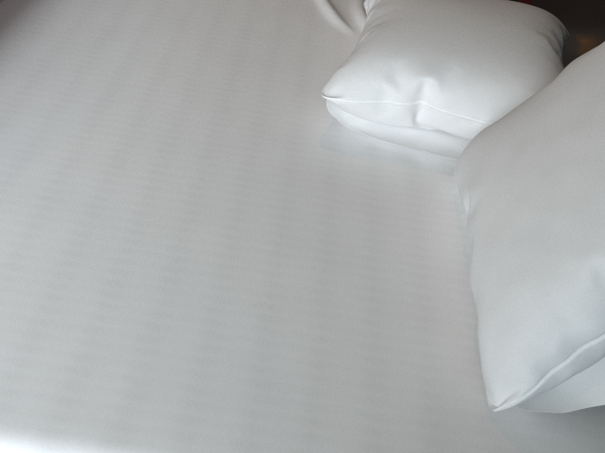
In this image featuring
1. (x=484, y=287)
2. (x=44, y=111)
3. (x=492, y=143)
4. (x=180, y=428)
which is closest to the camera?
(x=180, y=428)

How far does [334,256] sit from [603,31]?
81 centimetres

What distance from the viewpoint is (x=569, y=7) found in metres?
1.76

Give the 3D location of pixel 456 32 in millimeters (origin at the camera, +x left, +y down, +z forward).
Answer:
(-291, -365, 1415)

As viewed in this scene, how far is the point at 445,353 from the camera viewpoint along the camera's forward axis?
1.04m

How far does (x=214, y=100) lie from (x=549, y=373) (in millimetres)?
804

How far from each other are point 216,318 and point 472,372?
13.4 inches

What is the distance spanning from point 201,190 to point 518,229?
506mm

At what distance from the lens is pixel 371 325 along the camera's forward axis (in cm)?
106

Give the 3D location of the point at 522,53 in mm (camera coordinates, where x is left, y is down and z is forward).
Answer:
(-403, -317, 1380)

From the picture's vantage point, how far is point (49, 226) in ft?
3.65

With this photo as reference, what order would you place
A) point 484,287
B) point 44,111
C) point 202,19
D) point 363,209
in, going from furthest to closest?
point 202,19 → point 44,111 → point 363,209 → point 484,287

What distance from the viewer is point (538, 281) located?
3.03 ft

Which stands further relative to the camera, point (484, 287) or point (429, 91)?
point (429, 91)

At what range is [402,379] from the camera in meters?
1.00

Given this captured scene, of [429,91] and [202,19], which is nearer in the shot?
[429,91]

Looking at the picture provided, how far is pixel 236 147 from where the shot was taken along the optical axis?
4.39ft

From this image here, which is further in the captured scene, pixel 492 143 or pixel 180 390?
pixel 492 143

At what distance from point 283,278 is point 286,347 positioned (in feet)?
0.41

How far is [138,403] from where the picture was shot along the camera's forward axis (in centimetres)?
91

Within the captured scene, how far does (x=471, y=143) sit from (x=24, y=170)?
717 millimetres

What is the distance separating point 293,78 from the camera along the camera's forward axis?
1560 mm

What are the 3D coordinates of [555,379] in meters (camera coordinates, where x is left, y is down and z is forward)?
(-0.30, 0.18, 0.94)
